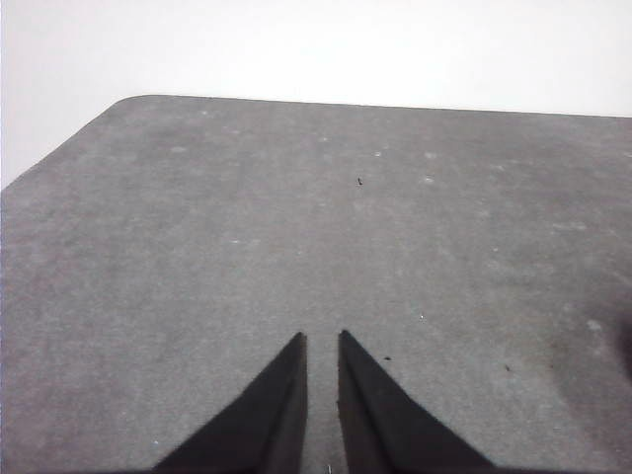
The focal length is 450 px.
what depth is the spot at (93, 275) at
Somewhere near 323 millimeters.
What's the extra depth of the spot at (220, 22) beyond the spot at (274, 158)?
Around 121 millimeters, I think.
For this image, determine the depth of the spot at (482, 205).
I'd estimate 446 millimeters.
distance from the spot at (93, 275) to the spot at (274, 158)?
The distance is about 250 millimeters.
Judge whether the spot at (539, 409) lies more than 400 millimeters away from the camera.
no
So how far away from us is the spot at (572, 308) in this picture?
The spot at (572, 308) sits about 320 millimeters away.
